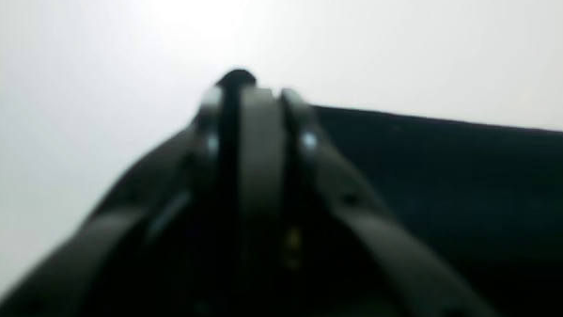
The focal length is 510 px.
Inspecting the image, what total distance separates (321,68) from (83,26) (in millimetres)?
108

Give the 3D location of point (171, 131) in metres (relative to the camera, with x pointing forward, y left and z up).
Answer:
(0.213, 0.047, 0.012)

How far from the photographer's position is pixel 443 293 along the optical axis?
0.233ft

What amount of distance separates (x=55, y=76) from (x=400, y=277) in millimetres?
174

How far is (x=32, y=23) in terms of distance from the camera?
201 millimetres

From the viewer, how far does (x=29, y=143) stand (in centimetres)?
19.4

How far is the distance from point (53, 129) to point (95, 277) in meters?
0.148

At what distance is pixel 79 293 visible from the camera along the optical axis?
64 millimetres

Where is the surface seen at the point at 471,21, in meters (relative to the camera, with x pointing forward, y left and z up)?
(0.274, -0.098, 0.072)

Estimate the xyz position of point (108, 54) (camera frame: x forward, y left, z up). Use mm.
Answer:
(209, 73, 44)

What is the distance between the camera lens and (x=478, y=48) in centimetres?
27.3

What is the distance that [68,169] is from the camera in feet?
0.646

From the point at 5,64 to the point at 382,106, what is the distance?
0.168 metres

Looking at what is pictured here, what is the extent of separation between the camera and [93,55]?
20.7cm

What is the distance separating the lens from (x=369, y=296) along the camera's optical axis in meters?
0.079

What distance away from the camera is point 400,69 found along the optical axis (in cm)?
25.6
